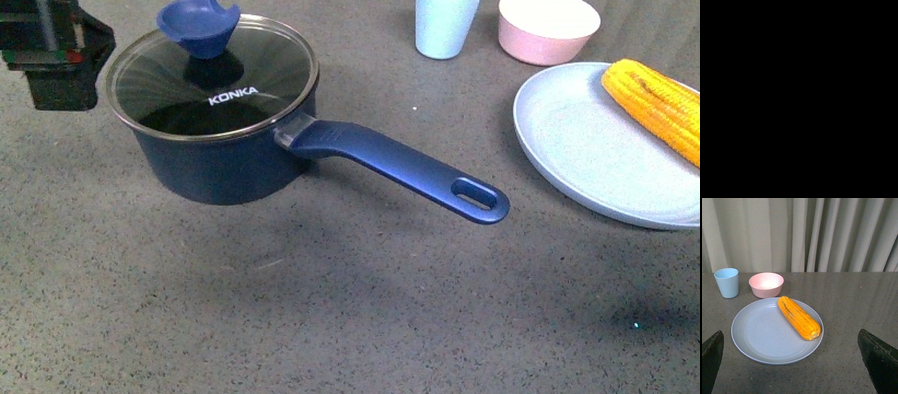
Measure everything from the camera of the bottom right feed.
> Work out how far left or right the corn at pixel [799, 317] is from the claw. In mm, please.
47 right
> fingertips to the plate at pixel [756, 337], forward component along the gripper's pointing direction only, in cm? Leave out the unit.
22.2
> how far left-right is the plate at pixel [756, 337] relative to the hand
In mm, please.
58 left
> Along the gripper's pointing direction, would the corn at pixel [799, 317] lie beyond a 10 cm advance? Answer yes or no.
yes
